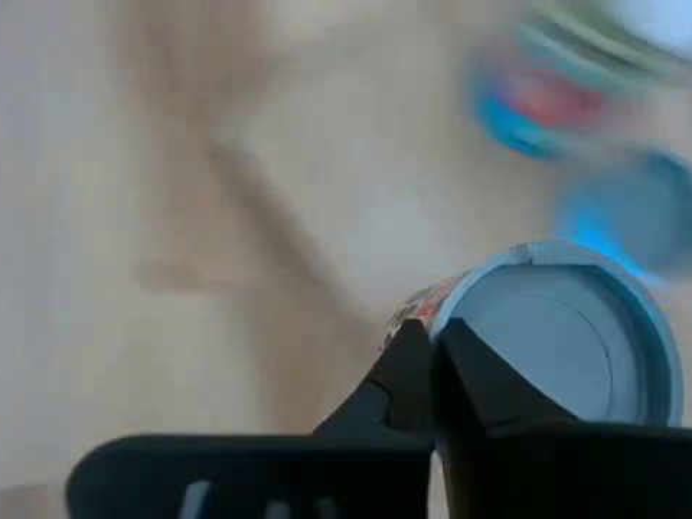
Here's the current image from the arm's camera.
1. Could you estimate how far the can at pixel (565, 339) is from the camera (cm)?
Its depth is about 10.8 cm.
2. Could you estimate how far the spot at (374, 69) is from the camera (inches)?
Somewhere near 9.1 in.
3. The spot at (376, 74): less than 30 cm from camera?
yes
